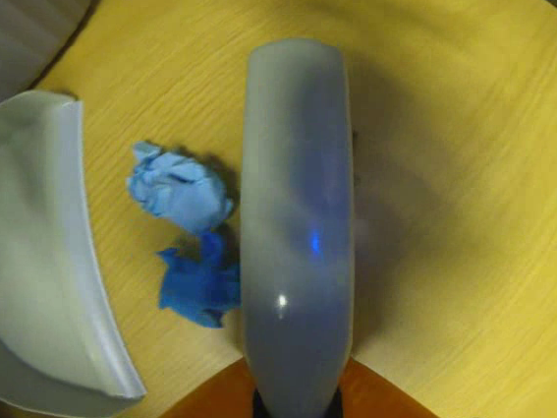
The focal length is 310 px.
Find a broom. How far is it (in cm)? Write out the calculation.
Location: (295, 231)
Edge pixels: (241, 302), (353, 301)
Apparent span = √((353 − 241)² + (302 − 301)²) = 112 px
Real span ≈ 3.5 cm
Depth = focal length × real span ÷ apparent span = 310 × 3.5 ÷ 112 = 9.7 cm
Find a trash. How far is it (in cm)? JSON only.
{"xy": [198, 284], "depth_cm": 11.9}
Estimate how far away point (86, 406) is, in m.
0.133
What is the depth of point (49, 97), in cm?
12.4
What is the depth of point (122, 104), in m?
0.130
